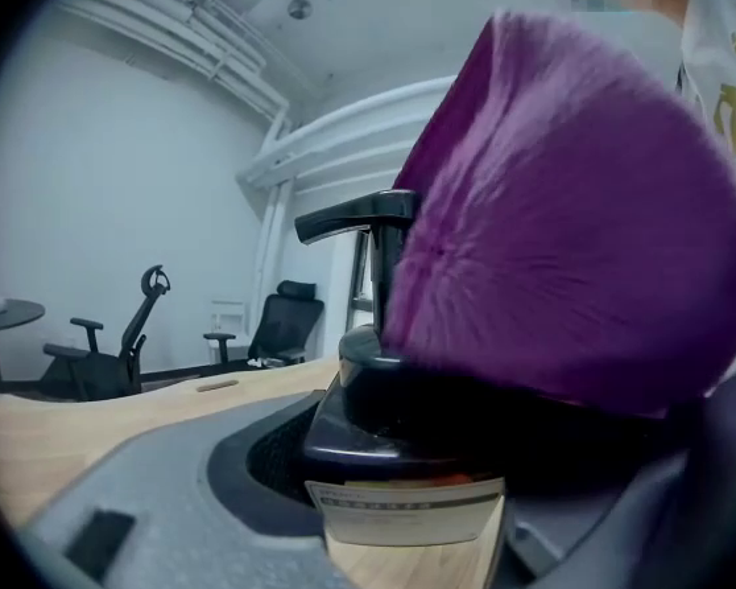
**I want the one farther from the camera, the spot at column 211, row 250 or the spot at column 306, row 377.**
It would be the spot at column 211, row 250.

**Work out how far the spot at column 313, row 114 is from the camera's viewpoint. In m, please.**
I'd estimate 1.80 m.

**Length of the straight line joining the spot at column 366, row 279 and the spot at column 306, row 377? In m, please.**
They're about 1.30 m apart.

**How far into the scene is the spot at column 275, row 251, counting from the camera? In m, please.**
Estimated at 1.76 m.

